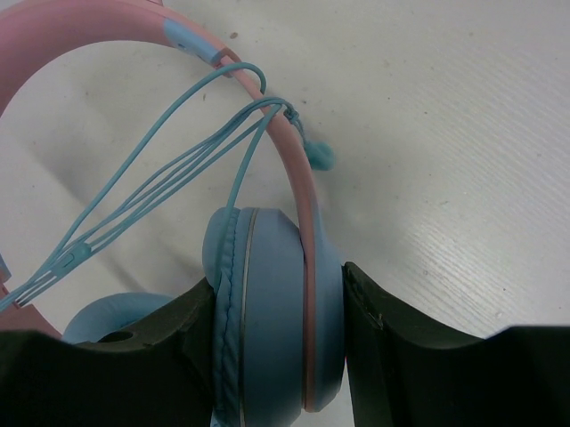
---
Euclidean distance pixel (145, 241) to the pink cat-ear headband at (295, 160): 184 mm
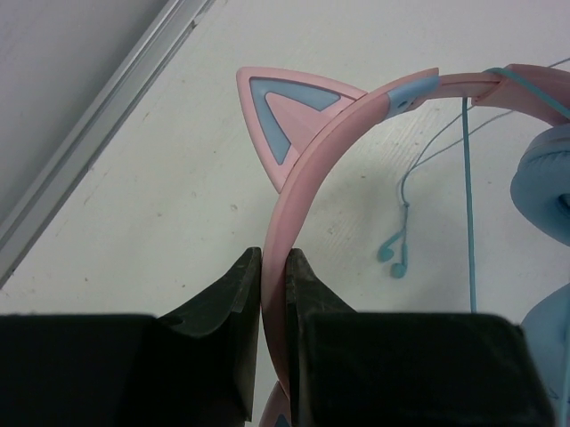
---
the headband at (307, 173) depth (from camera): 133 mm
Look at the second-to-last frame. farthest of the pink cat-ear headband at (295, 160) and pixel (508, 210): Pixel (508, 210)
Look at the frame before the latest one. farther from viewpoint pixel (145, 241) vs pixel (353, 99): Pixel (145, 241)
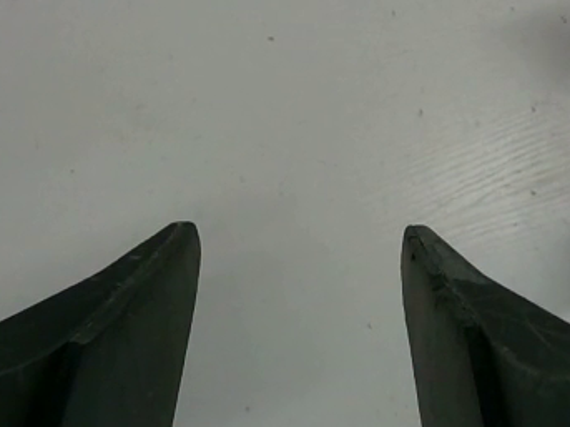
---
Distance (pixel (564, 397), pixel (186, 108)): 367 mm
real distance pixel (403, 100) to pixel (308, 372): 171 mm
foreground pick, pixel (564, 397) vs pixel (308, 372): Pixel (564, 397)
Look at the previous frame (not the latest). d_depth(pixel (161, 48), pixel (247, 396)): 303 mm
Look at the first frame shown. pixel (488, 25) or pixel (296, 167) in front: Pixel (296, 167)
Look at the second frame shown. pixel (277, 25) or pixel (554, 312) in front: Pixel (554, 312)
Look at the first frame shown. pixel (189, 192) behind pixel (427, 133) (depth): 38 mm
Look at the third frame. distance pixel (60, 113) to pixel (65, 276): 100 mm
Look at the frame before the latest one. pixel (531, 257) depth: 347 mm
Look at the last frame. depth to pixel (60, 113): 407 mm
